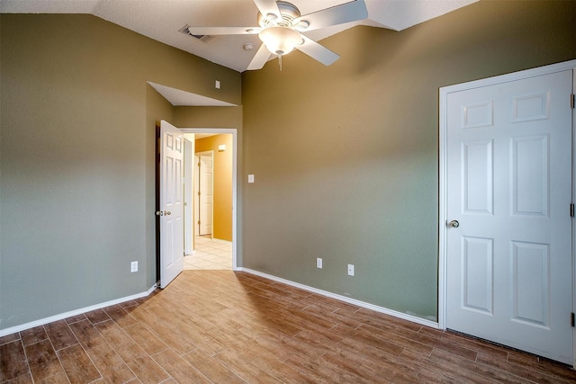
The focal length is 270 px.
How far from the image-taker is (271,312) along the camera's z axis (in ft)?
8.94

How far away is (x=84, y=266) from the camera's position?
2.68 metres

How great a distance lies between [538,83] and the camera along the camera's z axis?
1999mm

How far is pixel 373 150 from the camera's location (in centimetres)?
279

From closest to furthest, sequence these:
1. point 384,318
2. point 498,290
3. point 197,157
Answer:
point 498,290, point 384,318, point 197,157

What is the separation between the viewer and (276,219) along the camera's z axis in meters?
3.70

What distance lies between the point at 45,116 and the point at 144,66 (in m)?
1.12

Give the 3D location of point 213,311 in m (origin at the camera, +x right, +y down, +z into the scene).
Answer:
(-0.75, 1.21, 2.74)

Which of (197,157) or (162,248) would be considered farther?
(197,157)

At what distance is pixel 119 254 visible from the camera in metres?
2.92

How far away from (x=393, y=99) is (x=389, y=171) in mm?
703

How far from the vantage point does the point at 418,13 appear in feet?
7.72

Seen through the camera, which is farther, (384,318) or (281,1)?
(384,318)

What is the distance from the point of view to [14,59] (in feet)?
7.53

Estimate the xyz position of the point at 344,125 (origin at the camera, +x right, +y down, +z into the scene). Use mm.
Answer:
(622, -736, 3002)

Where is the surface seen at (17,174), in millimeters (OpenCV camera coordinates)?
(-2308, -146, 2316)

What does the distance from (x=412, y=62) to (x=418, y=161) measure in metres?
0.93

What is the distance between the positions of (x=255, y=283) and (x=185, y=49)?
3.11 metres

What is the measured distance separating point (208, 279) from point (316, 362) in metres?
2.16

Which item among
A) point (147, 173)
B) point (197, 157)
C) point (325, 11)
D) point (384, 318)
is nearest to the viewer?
point (325, 11)

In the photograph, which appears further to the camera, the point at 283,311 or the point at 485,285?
the point at 283,311

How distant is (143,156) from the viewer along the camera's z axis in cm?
311

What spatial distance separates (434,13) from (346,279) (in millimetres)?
2665
